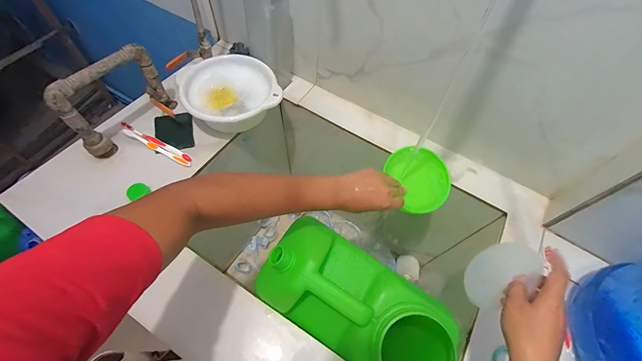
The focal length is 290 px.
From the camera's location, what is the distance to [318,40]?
662 mm

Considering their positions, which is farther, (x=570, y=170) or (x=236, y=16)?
(x=236, y=16)

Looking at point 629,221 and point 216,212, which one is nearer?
point 216,212

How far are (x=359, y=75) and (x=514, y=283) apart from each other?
50.2cm

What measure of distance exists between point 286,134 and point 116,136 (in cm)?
39.4

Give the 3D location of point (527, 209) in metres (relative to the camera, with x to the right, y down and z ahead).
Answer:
(0.422, 0.058, 0.592)

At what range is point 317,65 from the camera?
0.709 meters

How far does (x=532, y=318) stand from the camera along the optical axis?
1.029 feet

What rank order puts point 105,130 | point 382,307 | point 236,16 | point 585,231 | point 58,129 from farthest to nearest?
point 58,129
point 236,16
point 105,130
point 585,231
point 382,307

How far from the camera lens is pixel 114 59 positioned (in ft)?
1.786

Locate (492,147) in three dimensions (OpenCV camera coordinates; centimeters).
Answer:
(35.9, -6.8, 60.9)

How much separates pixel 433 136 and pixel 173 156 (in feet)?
1.847

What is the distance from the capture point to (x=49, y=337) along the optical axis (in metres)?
0.180

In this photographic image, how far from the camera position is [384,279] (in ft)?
1.623

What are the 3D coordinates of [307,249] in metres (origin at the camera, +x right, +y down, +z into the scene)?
(-0.022, 0.110, 0.460)

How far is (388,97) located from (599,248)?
1.556 feet

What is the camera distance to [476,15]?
1.500 ft

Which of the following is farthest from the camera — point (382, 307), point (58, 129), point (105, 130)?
point (58, 129)

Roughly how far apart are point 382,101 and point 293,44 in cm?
25.5

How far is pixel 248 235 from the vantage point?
94.1 centimetres

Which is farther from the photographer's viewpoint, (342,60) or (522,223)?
(342,60)

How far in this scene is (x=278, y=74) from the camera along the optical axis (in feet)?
2.328

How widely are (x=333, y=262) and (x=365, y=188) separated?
0.504ft
